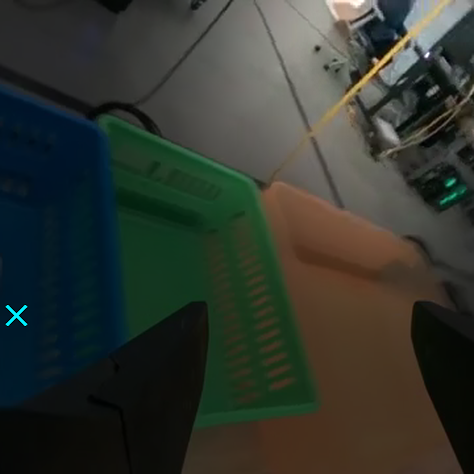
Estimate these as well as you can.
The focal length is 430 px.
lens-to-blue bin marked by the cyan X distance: 18.3 centimeters.
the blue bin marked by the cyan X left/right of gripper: Left.
